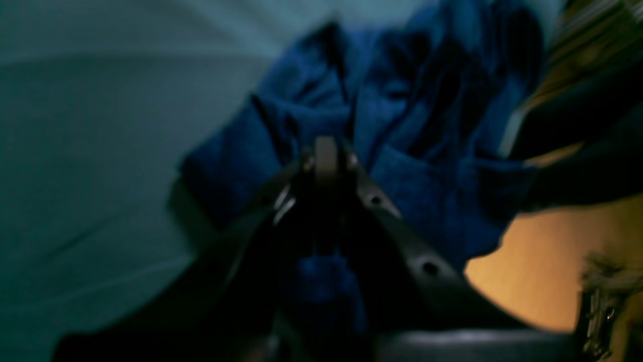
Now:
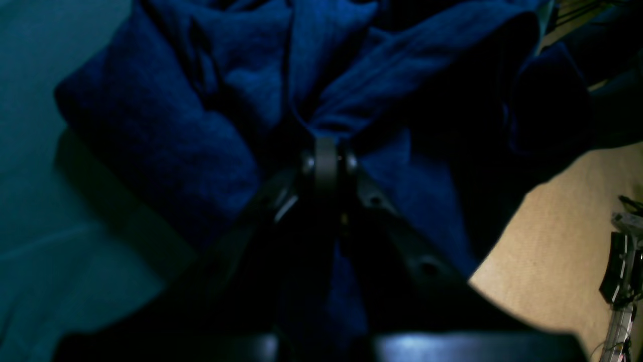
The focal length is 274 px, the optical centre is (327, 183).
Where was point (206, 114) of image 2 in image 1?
hidden
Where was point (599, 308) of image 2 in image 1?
out of view
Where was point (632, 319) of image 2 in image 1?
out of view
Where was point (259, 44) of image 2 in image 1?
[328, 135]
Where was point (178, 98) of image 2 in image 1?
[271, 169]
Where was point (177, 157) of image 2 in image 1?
hidden
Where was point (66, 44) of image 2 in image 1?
[176, 113]
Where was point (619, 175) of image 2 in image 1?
[584, 237]
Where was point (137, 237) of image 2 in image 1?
hidden
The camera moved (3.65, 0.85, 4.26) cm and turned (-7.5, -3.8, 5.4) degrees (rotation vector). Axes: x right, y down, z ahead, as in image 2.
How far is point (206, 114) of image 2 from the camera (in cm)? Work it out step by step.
In image 1: hidden, so can't triangulate
Depth ≈ 11.1 cm
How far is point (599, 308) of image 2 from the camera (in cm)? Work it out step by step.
In image 1: out of view, so can't triangulate
Depth ≈ 119.4 cm
